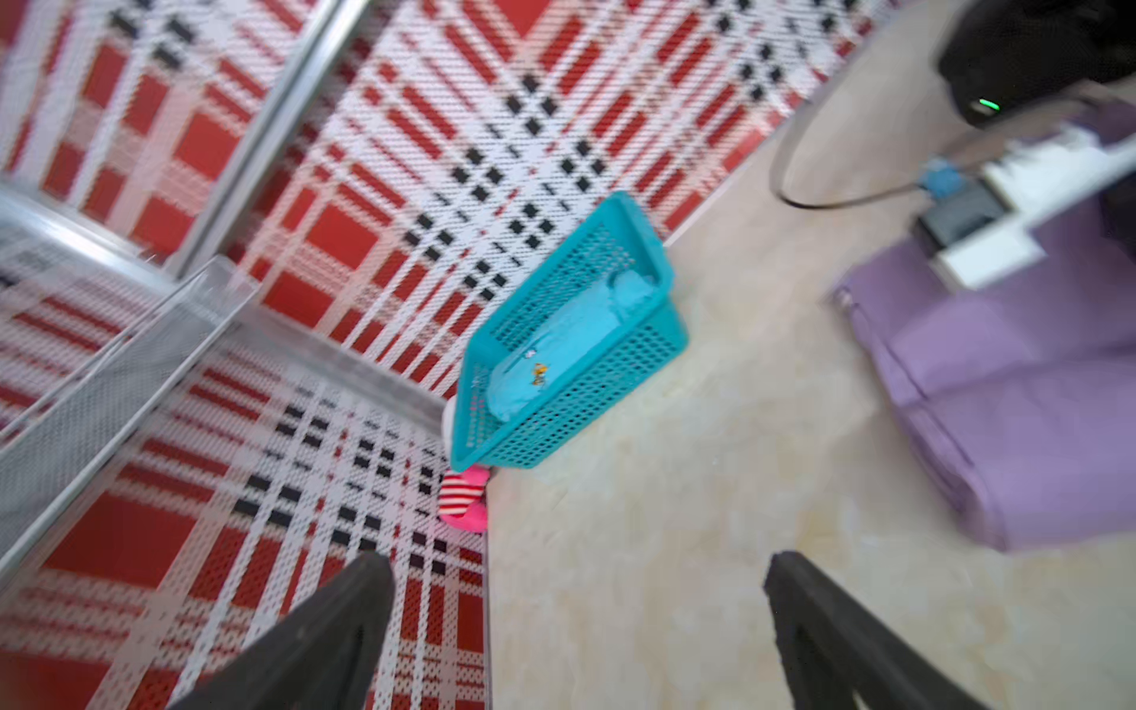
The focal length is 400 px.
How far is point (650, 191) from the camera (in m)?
0.620
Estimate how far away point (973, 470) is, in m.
0.219
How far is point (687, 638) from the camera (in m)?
0.310
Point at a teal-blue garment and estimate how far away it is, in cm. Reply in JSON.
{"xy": [601, 306], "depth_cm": 47.6}
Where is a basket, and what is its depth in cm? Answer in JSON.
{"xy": [613, 242], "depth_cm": 60.4}
